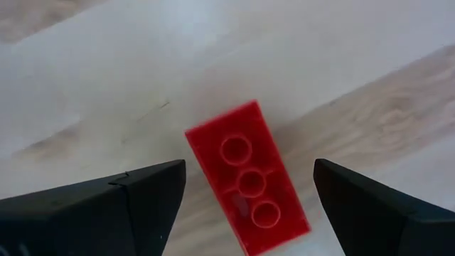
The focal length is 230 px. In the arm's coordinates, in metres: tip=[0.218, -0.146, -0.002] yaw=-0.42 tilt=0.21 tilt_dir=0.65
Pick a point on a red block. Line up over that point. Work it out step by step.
Red block: at (247, 177)
Spot straight below the gripper: (251, 170)
Gap right in the picture ≈ -0.004 m
Gap up in the picture ≈ 0.001 m
Picture right, in the arm's axes = (cos(yaw), sin(yaw)) = (cos(-0.42), sin(-0.42)) = (0.913, -0.408)
Picture up, in the arm's axes = (-sin(yaw), cos(yaw)) = (0.408, 0.913)
Move = gap right * picture right + gap up * picture up = -0.004 * (0.913, -0.408) + 0.001 * (0.408, 0.913) = (-0.003, 0.003) m
Goal = tip + move = (0.218, -0.146) + (-0.003, 0.003) = (0.215, -0.143) m
Length of the move = sqrt((-0.003)^2 + 0.003^2) = 0.004 m
Lined up before the move (within 0.02 m)? 0.004 < 0.02, so yes
